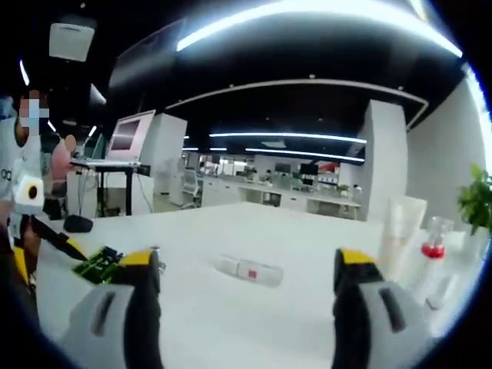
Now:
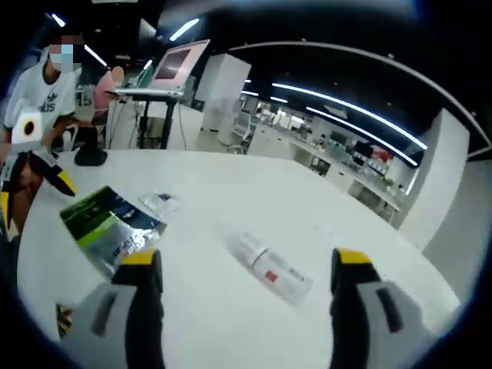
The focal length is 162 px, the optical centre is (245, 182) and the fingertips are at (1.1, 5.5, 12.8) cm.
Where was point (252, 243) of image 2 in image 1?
[231, 259]
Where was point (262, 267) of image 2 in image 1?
[243, 271]
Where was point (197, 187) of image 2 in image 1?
[177, 238]
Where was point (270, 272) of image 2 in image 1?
[252, 272]
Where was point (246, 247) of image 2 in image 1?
[227, 262]
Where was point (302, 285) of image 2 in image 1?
[276, 273]
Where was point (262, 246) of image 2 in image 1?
[239, 258]
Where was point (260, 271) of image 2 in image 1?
[243, 274]
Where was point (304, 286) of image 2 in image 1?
[278, 273]
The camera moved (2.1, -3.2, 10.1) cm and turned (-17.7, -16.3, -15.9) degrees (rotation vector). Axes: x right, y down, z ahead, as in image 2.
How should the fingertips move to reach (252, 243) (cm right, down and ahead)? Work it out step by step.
In image 1: (231, 259)
Lens distortion: too large to triangulate
Estimated depth ≈ 21.0 cm
Right of the camera ≈ 1.0 cm
Down from the camera ≈ 8.5 cm
From the fingertips = (right, down, depth) - fingertips = (1.0, 8.5, 21.0) - (1.1, 5.5, 12.8) = (-0.1, 3.0, 8.2) cm
Would the fingertips close on that exact spot? no
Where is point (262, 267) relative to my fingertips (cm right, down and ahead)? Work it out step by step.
In image 1: (243, 271)
Lens distortion: significant, but it mostly cancels in the depth
Without the rotation = (243, 271) rotated by (17.7, 16.3, 15.9) degrees = (272, 218)
Disparity in y = 218 - 267 = -49 px
Pixels from centre = 218 - 182 = 36 px
Depth = (focal length × move down - pixels from centre × move ahead) / disparity = (162 × (-3.2) - 36 × 10.1) / (-49) = (-518.4 - 363.6) / (-49) = -882 / (-49) = 18.0 cm
Right of the camera ≈ 2.2 cm
Down from the camera ≈ 10.5 cm
From the fingertips = (right, down, depth) - fingertips = (2.2, 10.5, 18.0) - (1.1, 5.5, 12.8) = (1.1, 5.0, 5.2) cm
Would the fingertips close on that exact spot? no
